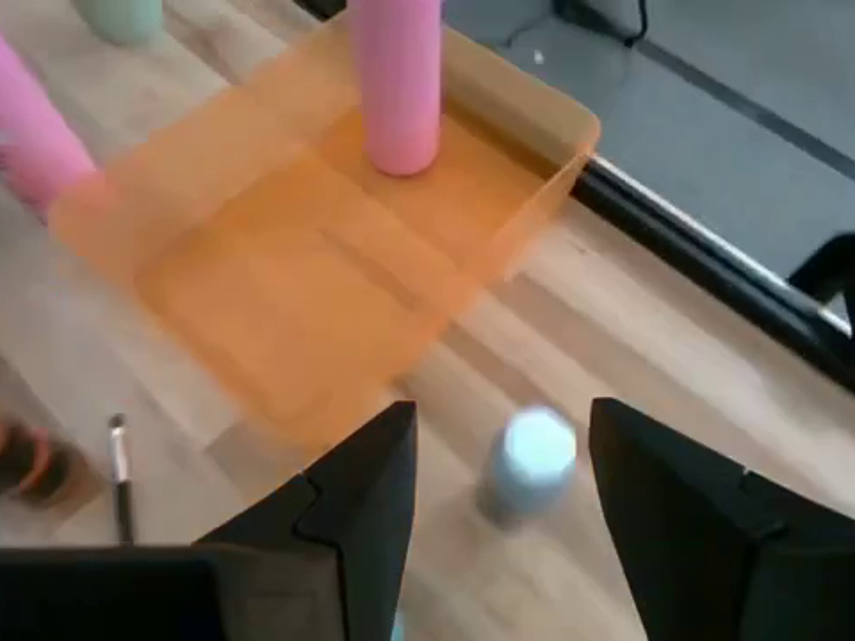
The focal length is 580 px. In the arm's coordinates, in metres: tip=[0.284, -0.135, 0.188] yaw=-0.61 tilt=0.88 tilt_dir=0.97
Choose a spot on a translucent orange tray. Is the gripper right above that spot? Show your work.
Translucent orange tray: pixel (301, 260)
Where the gripper would land: (486, 561)
Offset right in the image ≈ -0.111 m
Offset up in the image ≈ 0.173 m
Image right, in the arm's axes = (cos(yaw), sin(yaw)) = (cos(-0.61), sin(-0.61)) = (0.820, -0.573)
Image up, in the arm's axes = (-sin(yaw), cos(yaw)) = (0.573, 0.820)
Move = offset right · image right + offset up · image up = -0.111 · (0.820, -0.573) + 0.173 · (0.573, 0.820) = (0.008, 0.205) m
Goal = tip + move = (0.284, -0.135) + (0.008, 0.205) = (0.292, 0.070) m
Length of the move = √(0.008² + 0.205²) = 0.205 m
Lined up (within 0.02 m)? 0.205 ≥ 0.02, so no
